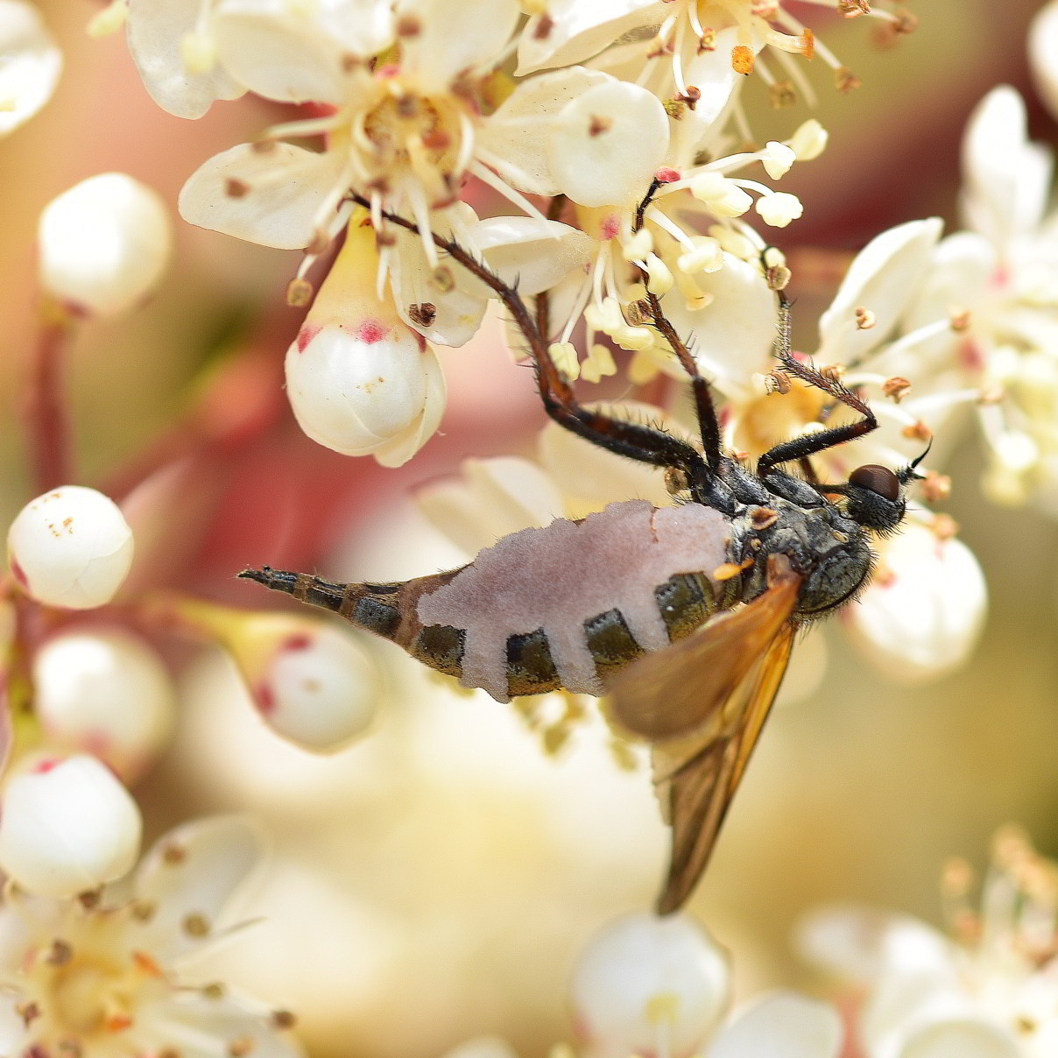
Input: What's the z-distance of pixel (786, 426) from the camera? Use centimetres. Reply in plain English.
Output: The z-distance from the camera to pixel (786, 426) is 5.5 cm.
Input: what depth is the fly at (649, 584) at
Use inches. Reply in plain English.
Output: The fly at (649, 584) sits 1.9 in from the camera.
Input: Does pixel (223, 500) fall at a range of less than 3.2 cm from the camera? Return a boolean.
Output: false
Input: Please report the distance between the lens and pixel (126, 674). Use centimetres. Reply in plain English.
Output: Measured from the camera, pixel (126, 674) is 5.3 cm away.
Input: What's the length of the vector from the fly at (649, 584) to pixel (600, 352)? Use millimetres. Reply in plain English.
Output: The actual distance between the fly at (649, 584) and pixel (600, 352) is close to 4 mm.
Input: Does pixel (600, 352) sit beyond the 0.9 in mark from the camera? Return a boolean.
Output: true
